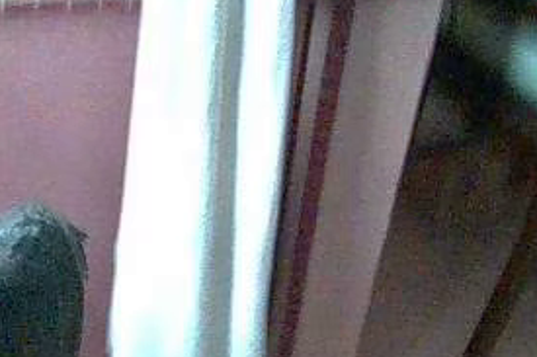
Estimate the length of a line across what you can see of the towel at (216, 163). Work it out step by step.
Physical size ≈ 10.8 cm
Opposite edges: (127, 156), (279, 169)
Apparent size = √((279 − 127)² + (169 − 156)²) = 153 px
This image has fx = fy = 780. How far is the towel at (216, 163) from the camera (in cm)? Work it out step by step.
Distance from the camera = focal length × physical size / apparent size = 780 × 10.8 / 153 = 55.1 cm
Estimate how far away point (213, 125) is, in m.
0.535
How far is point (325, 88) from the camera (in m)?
0.657
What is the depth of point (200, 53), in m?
0.502
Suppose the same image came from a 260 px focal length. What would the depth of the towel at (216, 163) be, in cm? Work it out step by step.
Distance from the camera = focal length × physical size / apparent size = 260 × 10.8 / 153 = 18.4 cm
